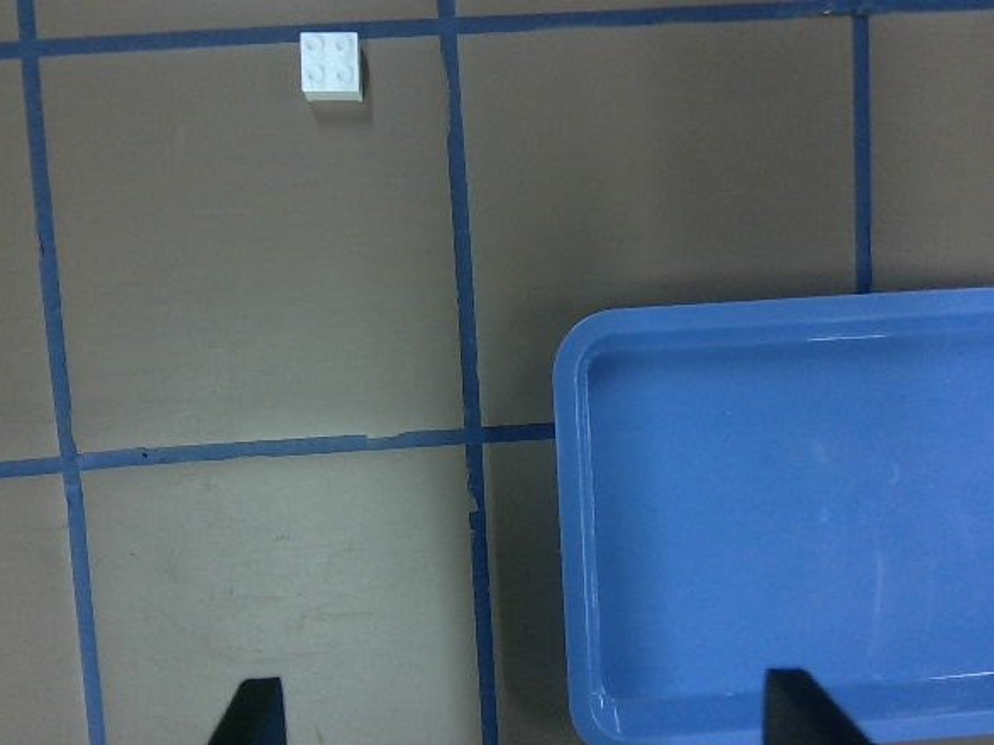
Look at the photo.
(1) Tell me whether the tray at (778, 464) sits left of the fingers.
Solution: nope
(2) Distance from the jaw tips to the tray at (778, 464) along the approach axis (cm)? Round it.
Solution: 32 cm.
